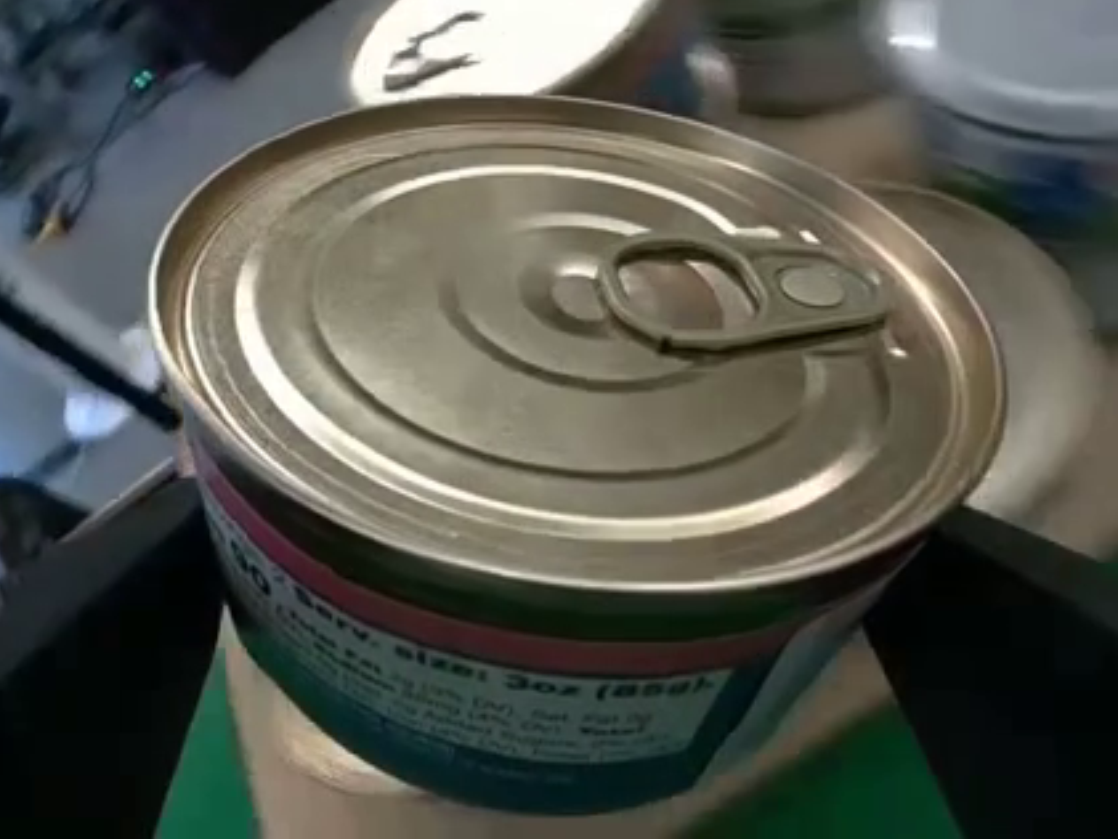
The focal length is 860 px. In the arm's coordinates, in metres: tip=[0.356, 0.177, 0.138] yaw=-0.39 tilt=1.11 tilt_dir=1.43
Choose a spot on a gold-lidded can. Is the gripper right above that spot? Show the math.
Gold-lidded can: at (580, 388)
Going straight down, the gripper lands at: (545, 518)
Offset right in the image ≈ 0.016 m
Offset up in the image ≈ -0.005 m, after correcting for the viewing angle (in raw pixels, the point is above the landing spot)
Image right, in the arm's axes = (cos(yaw), sin(yaw)) = (cos(-0.39), sin(-0.39)) = (0.925, -0.380)
Image up, in the arm's axes = (-sin(yaw), cos(yaw)) = (0.380, 0.925)
Move = offset right × image right + offset up × image up = 0.016 × (0.925, -0.380) + (-0.005) × (0.380, 0.925) = (0.013, -0.011) m
Target = tip + move = (0.356, 0.177) + (0.013, -0.011) = (0.369, 0.166) m
Distance to move = √(0.013² + (-0.011)²) = 0.017 m
Lined up (within 0.02 m)? 0.017 < 0.02, so yes
